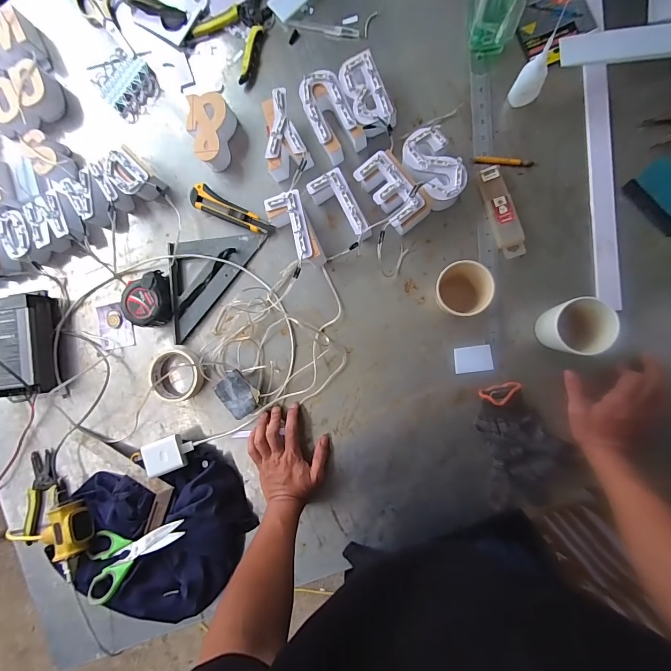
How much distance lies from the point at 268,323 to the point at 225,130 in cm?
33.9

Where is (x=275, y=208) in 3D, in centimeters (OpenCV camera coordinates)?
(-9.6, -20.3, 57.7)

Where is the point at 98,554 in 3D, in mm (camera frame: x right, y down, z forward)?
(-408, 377, 621)

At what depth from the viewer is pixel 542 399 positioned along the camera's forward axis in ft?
1.797

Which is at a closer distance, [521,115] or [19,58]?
[521,115]

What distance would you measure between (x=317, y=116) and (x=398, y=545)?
26.84 inches

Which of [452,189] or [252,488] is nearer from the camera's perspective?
[452,189]

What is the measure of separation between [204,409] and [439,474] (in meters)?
0.407

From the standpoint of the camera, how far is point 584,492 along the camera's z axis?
0.517 m

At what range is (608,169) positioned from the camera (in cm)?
53.7

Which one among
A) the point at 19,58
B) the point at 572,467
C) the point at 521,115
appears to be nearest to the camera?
the point at 572,467

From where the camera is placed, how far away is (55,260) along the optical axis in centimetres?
68.9

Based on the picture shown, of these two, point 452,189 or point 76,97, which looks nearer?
point 452,189

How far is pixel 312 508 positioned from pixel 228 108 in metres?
0.692

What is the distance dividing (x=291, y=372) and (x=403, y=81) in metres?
0.526

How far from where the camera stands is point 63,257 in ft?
2.290

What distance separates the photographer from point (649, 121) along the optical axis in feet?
1.754

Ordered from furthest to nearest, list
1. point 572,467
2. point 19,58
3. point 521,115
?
point 19,58 → point 521,115 → point 572,467

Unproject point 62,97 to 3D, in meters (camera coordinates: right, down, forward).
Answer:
(-0.529, -0.462, 0.698)

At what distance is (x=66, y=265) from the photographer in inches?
27.68

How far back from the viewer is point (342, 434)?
23.29 inches

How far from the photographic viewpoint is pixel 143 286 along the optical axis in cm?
60.9

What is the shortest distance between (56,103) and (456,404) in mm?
925
